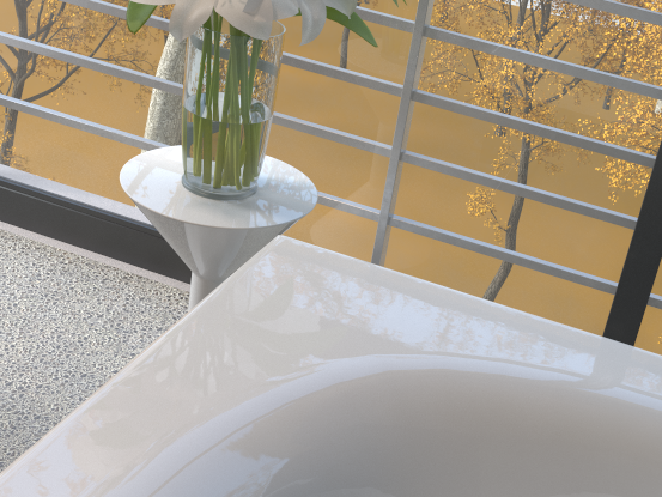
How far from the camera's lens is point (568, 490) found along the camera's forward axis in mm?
1234

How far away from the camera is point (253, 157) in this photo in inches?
63.8

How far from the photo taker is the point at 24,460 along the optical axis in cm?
102

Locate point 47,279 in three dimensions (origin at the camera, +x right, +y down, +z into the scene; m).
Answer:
(-0.59, 0.07, 2.29)

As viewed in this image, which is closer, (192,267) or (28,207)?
(192,267)

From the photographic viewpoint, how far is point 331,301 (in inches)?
53.6

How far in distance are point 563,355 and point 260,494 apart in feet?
1.46

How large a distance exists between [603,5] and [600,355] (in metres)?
4.01

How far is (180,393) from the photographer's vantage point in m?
1.14

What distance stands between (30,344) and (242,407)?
1.05m

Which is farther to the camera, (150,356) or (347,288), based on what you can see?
(347,288)

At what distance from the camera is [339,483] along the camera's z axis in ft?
3.82

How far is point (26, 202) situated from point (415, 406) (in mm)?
1468

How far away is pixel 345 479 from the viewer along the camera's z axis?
1169 millimetres

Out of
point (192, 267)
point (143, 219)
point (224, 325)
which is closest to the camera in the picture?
point (224, 325)

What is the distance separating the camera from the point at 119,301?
226cm

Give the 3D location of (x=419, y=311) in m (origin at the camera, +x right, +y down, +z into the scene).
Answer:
(0.11, 0.08, 1.37)

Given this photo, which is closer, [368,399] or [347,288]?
[368,399]

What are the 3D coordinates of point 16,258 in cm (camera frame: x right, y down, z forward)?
(-67, 2, 235)

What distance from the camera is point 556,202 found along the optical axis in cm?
503

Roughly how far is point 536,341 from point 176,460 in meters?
0.51

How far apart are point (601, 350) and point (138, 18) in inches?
29.4

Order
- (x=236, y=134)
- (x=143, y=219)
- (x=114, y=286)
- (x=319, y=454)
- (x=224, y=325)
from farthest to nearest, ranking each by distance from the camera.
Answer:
(x=143, y=219)
(x=114, y=286)
(x=236, y=134)
(x=224, y=325)
(x=319, y=454)
